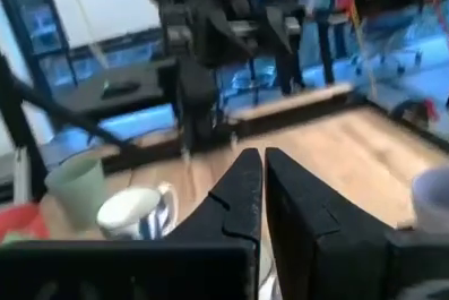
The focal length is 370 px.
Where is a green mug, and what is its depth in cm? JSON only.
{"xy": [75, 180], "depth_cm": 58.0}
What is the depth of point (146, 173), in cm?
75.9
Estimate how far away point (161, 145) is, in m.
0.845
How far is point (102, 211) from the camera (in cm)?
45.6
